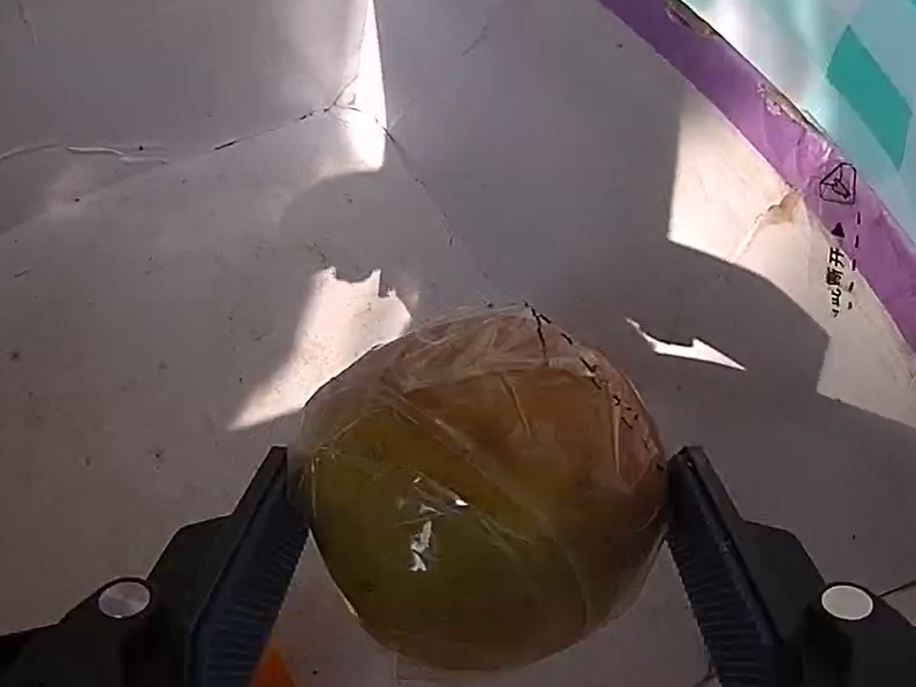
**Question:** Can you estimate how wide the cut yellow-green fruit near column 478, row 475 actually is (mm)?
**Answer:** 55

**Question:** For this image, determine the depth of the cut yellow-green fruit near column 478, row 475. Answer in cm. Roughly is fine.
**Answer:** 9

